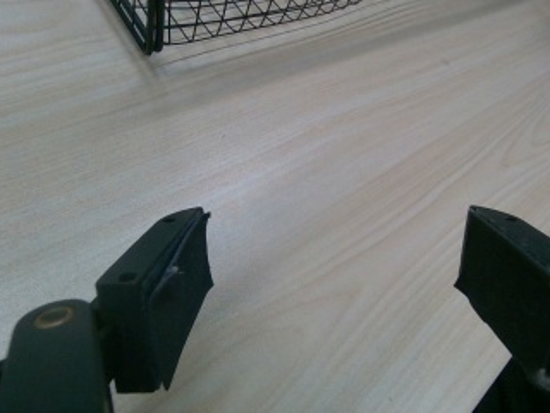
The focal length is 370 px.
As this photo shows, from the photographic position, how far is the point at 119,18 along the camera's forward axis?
0.183 m

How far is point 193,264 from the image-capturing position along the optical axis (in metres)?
0.089

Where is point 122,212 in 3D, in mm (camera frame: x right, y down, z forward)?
(-58, 2, 147)

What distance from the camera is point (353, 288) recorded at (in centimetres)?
16.3

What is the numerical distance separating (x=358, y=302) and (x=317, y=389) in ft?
0.131

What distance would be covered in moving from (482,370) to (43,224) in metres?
0.192

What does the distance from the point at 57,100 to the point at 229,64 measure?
3.14 inches

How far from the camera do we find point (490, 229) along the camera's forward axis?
8.3 centimetres

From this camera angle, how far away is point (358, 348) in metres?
0.152

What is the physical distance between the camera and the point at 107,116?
161 millimetres

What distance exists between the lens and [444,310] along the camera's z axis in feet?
0.562

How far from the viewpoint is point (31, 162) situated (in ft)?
0.476

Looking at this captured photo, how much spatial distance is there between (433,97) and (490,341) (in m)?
0.148

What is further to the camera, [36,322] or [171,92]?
[171,92]

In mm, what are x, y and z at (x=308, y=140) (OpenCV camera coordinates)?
(17, -33, 188)

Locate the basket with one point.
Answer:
[193,16]

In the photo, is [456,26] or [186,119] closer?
[186,119]

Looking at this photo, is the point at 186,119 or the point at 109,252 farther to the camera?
the point at 186,119
